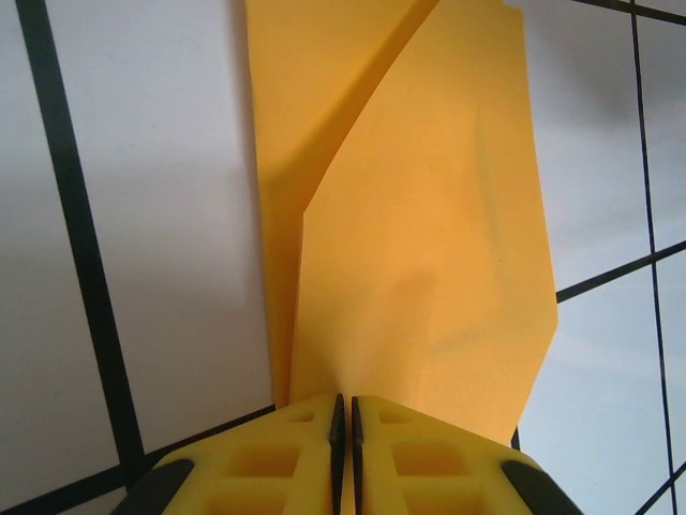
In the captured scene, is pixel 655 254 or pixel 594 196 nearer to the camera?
pixel 594 196

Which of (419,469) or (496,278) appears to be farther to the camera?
(496,278)

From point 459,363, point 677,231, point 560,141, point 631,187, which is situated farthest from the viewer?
point 677,231

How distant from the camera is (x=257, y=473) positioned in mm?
73

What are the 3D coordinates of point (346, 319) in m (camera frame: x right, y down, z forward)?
(0.001, 0.013, 0.095)

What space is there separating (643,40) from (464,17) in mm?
107

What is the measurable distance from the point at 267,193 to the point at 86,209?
1.27 inches

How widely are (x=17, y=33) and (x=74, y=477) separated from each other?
7.1cm

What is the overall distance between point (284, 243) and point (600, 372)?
0.441 feet

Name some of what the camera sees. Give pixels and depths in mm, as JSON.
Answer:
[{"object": "paper sheet", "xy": [429, 247], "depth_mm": 108}]

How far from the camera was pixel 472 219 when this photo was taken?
4.61 inches

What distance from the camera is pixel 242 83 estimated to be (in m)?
0.084

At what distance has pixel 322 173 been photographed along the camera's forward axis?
9.3cm

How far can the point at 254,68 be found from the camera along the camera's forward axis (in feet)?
0.278

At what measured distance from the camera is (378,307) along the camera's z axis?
0.100 metres

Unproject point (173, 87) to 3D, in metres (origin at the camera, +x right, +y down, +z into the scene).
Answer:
(-0.031, -0.032, 0.077)

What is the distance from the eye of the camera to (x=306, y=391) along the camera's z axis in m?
0.090

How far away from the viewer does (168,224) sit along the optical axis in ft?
0.252
